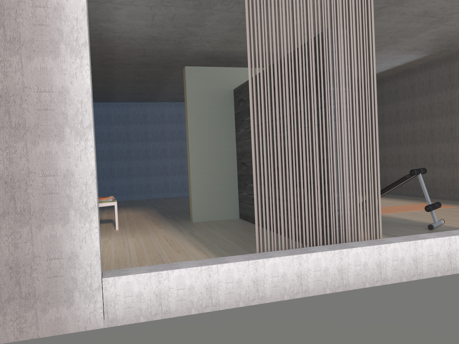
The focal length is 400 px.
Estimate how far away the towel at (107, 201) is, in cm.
613.3
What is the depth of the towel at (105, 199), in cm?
613.1
